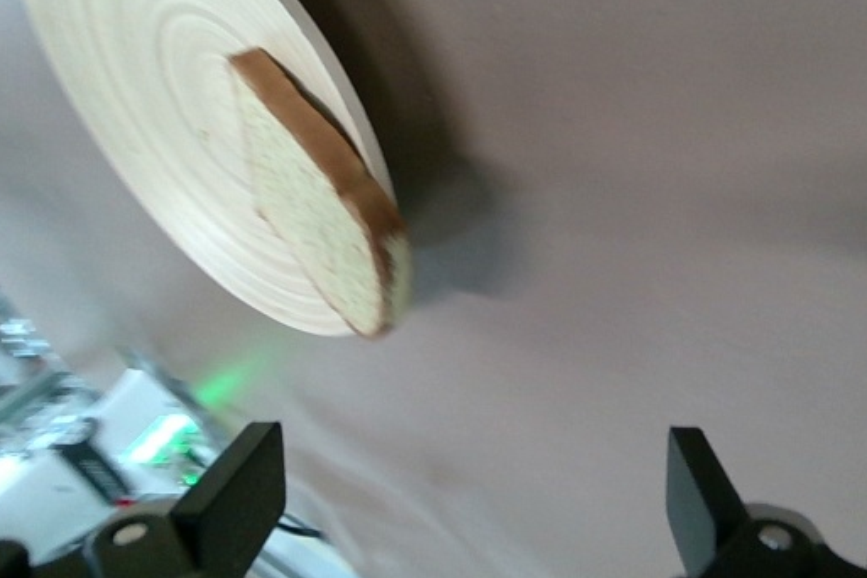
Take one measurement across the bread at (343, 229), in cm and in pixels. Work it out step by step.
True size ≈ 14.3 cm
Edges: (235, 86), (403, 308)
Size in the image = √((403 − 235)² + (308 − 86)²) = 278 px
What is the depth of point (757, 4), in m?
0.207
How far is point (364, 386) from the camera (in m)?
0.546
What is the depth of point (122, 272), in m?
0.765
